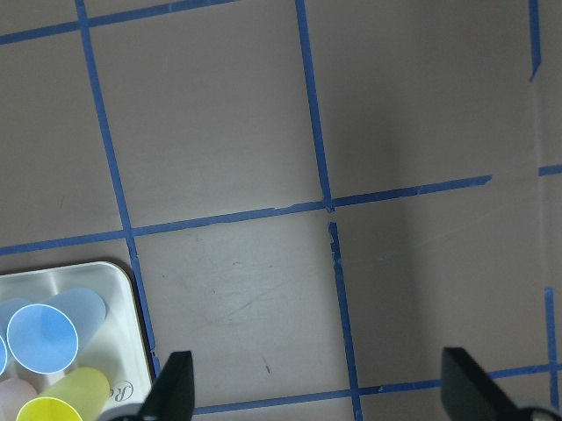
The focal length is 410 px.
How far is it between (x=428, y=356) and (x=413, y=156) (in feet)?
0.800

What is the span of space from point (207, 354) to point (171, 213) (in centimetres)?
18.2

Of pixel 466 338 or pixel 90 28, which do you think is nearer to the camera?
pixel 90 28

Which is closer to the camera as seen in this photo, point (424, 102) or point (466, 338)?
point (424, 102)

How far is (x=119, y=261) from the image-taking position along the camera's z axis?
0.493 metres

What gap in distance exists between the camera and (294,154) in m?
0.465

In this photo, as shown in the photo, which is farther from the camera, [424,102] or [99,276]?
[99,276]

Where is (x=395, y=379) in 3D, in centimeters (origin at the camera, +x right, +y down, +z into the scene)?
(13.8, 20.6, 50.2)

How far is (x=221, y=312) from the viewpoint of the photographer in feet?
1.632

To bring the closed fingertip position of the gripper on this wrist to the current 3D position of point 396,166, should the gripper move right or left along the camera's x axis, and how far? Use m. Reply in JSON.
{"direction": "right", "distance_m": 0.116}

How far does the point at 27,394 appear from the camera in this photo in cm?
51.3

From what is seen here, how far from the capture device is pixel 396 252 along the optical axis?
0.478 meters

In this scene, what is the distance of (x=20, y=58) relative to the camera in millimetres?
460

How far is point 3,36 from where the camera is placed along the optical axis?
457 mm

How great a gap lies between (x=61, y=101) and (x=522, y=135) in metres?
0.521

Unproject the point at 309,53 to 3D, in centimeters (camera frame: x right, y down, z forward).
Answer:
(2.9, -17.5, 44.7)

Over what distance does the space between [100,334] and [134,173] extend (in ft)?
0.682

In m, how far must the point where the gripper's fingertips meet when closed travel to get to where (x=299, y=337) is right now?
0.352

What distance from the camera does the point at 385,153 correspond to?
1.512 feet

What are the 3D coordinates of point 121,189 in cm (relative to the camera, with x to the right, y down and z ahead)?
(-19.0, -2.7, 47.9)

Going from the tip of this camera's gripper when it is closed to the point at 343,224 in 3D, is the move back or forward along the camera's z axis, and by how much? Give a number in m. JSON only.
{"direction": "forward", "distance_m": 0.315}

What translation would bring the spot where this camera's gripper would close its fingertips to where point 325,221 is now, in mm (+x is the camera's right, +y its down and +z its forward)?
(37, -47, 315)

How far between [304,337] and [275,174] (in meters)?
0.202

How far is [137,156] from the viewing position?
1.549ft

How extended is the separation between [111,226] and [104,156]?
0.273 ft
